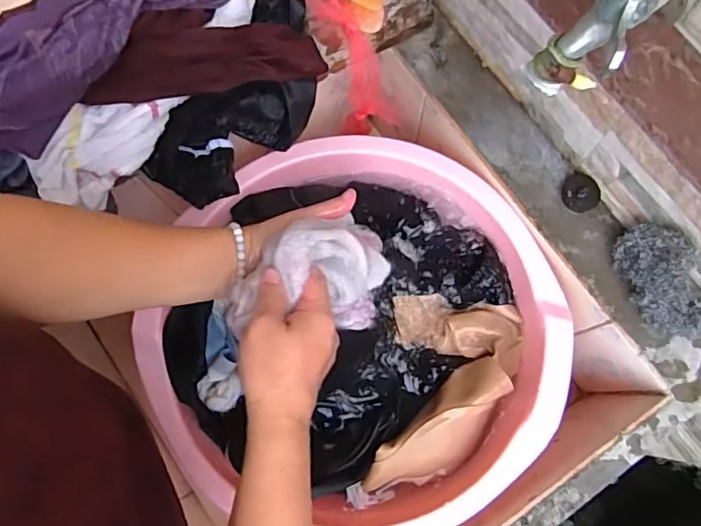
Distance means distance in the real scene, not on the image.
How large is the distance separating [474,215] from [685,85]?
0.238m

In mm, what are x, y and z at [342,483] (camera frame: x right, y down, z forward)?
(-7, 202, 495)

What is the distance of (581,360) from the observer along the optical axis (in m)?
0.620

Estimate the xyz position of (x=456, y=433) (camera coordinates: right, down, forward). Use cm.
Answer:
(10.3, 16.6, 52.4)

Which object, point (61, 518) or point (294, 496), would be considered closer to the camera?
point (61, 518)

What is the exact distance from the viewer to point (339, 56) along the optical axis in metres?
0.571

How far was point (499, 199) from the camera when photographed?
22.14 inches

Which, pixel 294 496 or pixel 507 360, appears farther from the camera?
pixel 507 360

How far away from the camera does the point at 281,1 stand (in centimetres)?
56.4

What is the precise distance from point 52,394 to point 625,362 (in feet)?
1.618

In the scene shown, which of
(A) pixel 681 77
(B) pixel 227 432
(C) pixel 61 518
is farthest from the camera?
(B) pixel 227 432

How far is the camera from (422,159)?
0.575m

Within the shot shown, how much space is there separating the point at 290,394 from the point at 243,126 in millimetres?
293

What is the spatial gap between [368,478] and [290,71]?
39.3 cm

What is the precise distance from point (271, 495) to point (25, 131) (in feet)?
1.156

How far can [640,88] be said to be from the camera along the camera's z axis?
0.423 meters

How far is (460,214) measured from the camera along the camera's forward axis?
1.938 ft

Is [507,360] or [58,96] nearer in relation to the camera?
[58,96]

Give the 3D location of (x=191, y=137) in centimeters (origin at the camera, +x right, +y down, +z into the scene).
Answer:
(-14.9, -11.8, 52.6)

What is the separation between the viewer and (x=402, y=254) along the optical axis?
0.588 m

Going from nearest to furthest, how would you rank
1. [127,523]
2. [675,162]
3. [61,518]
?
[61,518] < [127,523] < [675,162]

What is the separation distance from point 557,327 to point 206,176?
366mm

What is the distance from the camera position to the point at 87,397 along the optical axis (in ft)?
1.082
